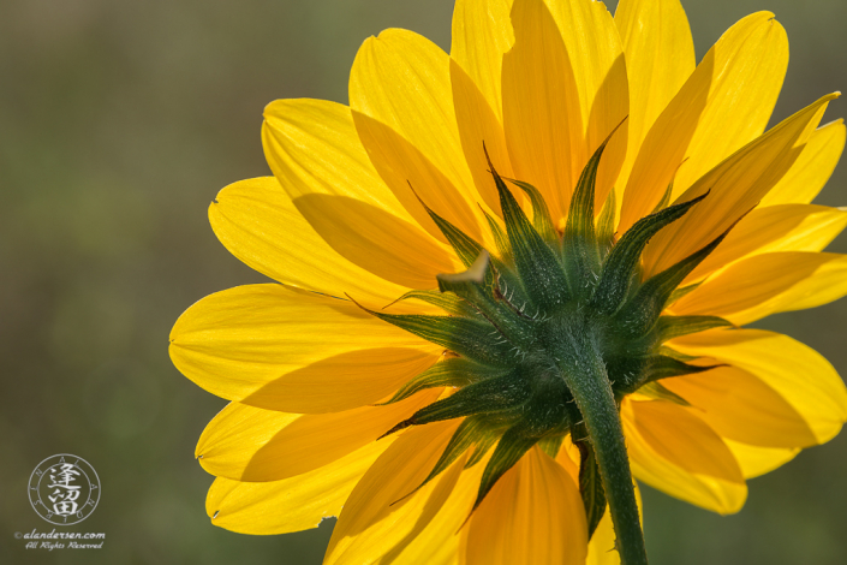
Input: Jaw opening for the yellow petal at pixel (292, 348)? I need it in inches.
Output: About 0.6 inches across.
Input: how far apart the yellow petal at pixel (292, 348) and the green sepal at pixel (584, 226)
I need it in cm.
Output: I get 3.9 centimetres.
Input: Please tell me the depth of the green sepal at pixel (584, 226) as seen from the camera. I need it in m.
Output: Roughly 0.123 metres.
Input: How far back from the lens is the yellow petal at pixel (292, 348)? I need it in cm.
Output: Maybe 12.4 centimetres.
